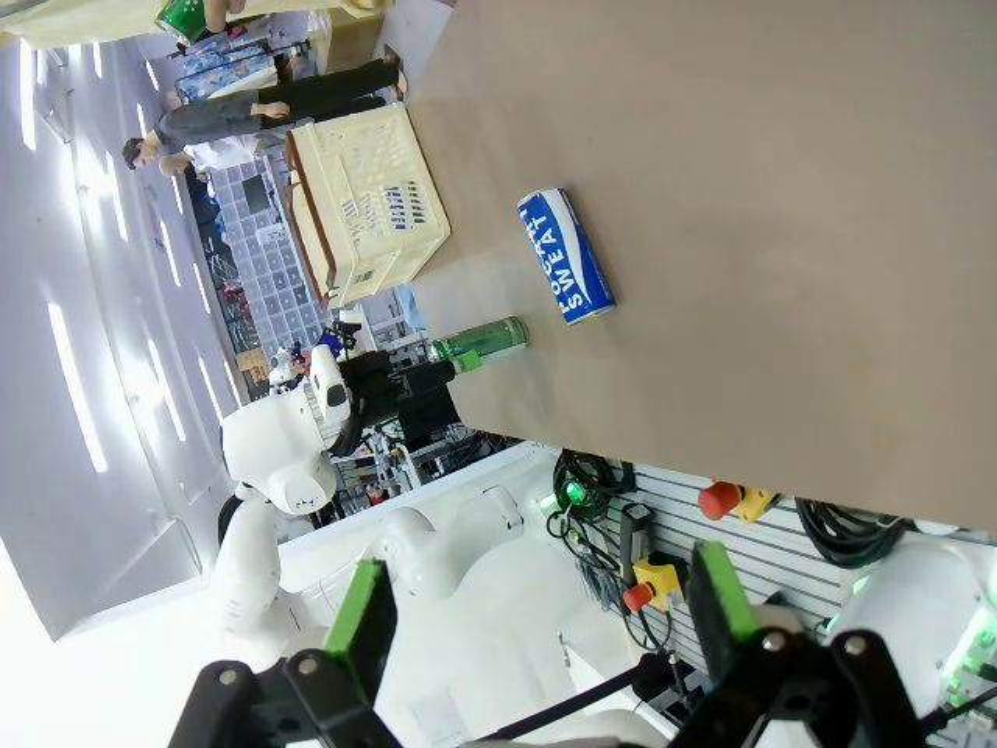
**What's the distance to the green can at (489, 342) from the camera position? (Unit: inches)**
28.6

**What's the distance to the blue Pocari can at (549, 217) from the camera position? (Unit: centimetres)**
51.1

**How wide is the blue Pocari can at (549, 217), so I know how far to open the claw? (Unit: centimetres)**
5.1

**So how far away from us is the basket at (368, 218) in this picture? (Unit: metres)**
0.794

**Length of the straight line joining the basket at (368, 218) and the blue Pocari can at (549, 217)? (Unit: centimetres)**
38.4

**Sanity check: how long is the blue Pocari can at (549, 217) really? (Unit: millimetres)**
127

